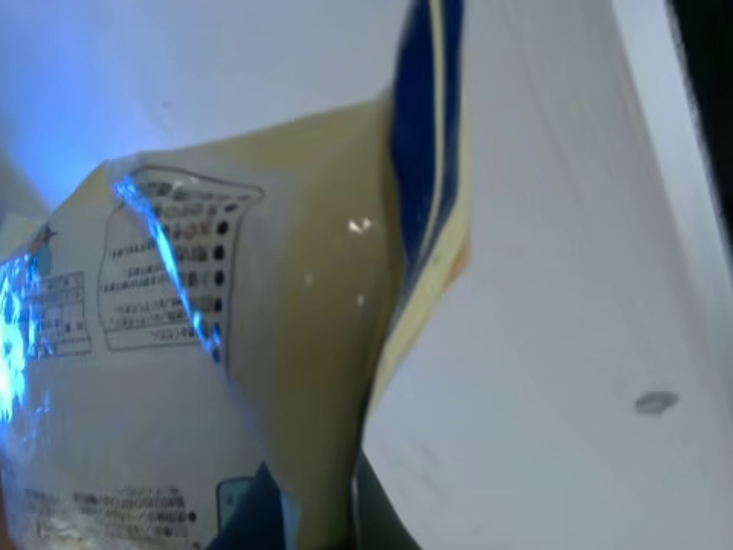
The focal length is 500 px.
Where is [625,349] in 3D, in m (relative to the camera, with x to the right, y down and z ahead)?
(0.131, 0.038, 0.266)

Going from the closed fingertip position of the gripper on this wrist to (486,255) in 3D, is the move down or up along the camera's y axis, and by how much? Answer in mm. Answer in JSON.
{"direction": "up", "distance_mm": 44}

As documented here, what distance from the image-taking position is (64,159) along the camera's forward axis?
231mm

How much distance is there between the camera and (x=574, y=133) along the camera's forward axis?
0.680 ft

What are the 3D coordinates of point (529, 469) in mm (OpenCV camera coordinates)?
(104, 126, 331)

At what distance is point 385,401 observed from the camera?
30.8 centimetres

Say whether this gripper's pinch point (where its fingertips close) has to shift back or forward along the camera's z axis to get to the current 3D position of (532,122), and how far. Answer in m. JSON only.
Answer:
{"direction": "forward", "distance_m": 0.110}

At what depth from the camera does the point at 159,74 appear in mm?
208

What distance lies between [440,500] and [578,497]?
9.0 cm

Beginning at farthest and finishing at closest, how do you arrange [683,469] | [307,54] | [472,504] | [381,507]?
[472,504], [683,469], [307,54], [381,507]

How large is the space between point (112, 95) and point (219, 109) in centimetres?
5.1

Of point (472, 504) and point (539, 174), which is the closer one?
point (539, 174)

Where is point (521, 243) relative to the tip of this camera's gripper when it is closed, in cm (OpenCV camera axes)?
(8.0, -4.9, 14.1)

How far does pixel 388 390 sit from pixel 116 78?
0.220 meters

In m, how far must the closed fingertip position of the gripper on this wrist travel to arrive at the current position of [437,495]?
0.297

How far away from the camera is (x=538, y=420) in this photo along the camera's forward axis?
0.303 m

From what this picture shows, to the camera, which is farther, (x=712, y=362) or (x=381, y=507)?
(x=712, y=362)

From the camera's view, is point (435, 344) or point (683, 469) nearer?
point (435, 344)

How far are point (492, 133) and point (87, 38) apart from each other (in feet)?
0.581

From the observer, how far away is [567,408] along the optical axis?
0.964ft

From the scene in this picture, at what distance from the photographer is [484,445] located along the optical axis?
322 millimetres

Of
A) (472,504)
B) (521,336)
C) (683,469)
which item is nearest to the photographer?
(521,336)

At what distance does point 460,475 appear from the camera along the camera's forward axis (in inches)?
13.48

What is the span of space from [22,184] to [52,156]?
0.027 metres

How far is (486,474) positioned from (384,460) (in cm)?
6.8

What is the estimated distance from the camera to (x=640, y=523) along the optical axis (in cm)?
34.8

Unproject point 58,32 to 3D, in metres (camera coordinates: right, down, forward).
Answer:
(-0.134, -0.106, 0.201)
